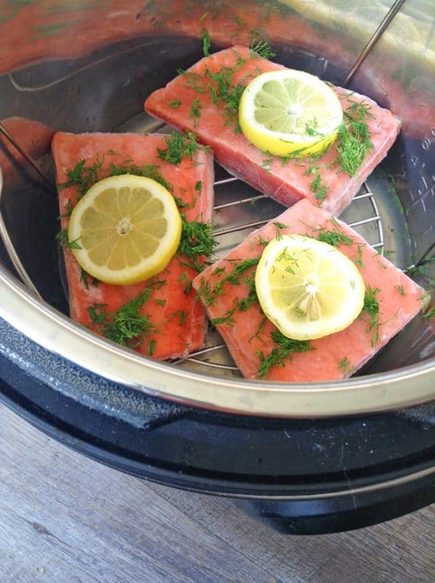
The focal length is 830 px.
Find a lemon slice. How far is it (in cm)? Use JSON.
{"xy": [125, 229], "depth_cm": 39.8}
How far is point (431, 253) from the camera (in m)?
0.430
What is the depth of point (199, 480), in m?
0.334
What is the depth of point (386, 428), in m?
0.334
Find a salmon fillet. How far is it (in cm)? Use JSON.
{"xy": [249, 159], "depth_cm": 42.7}
